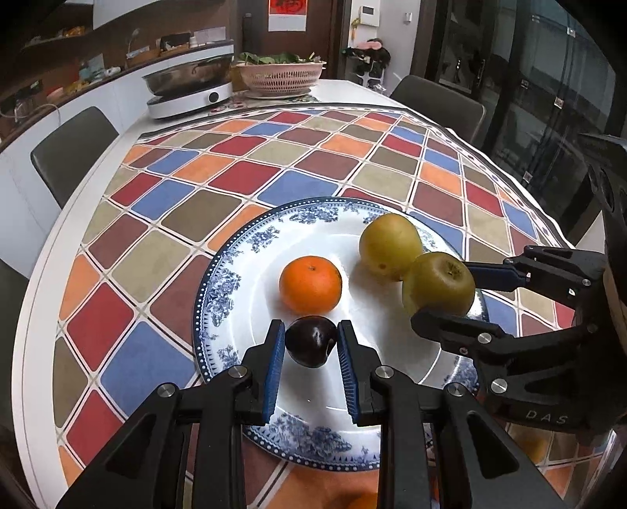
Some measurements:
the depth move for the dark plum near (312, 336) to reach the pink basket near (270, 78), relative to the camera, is farther
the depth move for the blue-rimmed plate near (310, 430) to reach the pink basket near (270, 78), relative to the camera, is farther
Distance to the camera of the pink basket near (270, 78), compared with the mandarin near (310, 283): farther.
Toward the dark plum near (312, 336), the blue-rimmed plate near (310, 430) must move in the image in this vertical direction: up.
